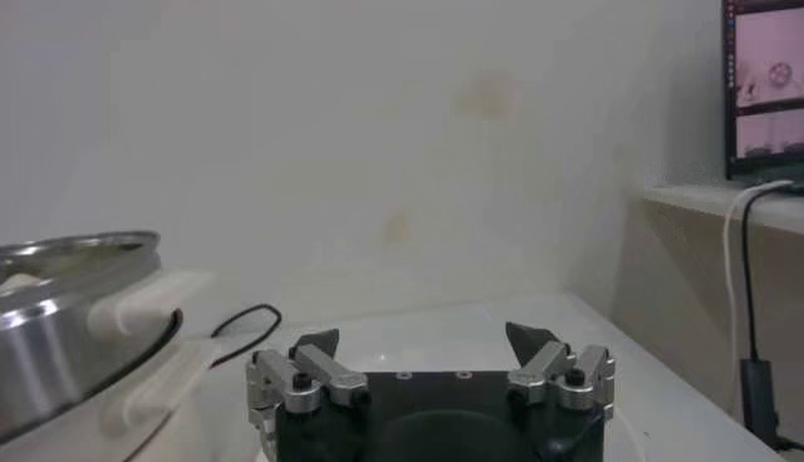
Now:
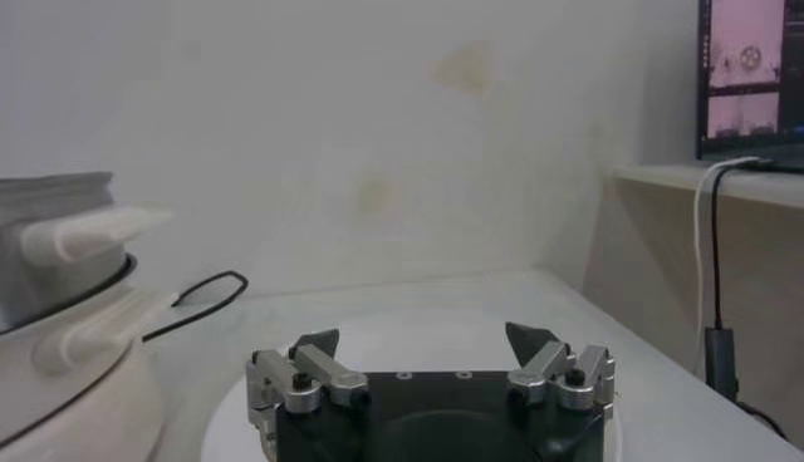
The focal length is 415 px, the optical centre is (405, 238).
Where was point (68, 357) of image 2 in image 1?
[129, 420]
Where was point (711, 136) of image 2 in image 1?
[741, 156]
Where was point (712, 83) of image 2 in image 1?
[740, 102]
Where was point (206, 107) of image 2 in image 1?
[238, 150]
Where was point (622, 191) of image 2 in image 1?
[649, 213]
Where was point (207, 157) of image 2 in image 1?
[240, 197]
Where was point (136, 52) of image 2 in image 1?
[173, 103]
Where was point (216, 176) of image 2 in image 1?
[249, 214]
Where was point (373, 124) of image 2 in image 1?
[397, 159]
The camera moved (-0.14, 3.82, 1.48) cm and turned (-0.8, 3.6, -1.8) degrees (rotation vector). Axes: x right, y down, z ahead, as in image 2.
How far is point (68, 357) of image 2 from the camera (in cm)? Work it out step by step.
Match in image 1: (129, 420)
Lens distortion: small
Corrected for the turn = (129, 420) rotated by (0.8, -3.6, 1.8) degrees = (86, 412)
Parallax in y = 412 - 357 = 55 px
Pixels from centre = 412 - 238 = 174 px
Depth = (focal length × move down - pixels from centre × move ahead) / parallax = (415 × 3.82 - 174 × 1.48) / 55 = (1585.3 - 257.52) / 55 = 1327.78 / 55 = 24.1 cm
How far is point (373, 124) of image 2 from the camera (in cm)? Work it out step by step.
Match in image 1: (397, 159)
Lens distortion: small
Corrected for the turn = (397, 159) rotated by (0.8, -3.6, 1.8) degrees = (373, 152)
Parallax in y = 152 - 124 = 28 px
Pixels from centre = 152 - 238 = -86 px
Depth = (focal length × move down - pixels from centre × move ahead) / parallax = (415 × 3.82 - (-86) × 1.48) / 28 = (1585.3 - (-127.28)) / 28 = 1712.58 / 28 = 61.2 cm
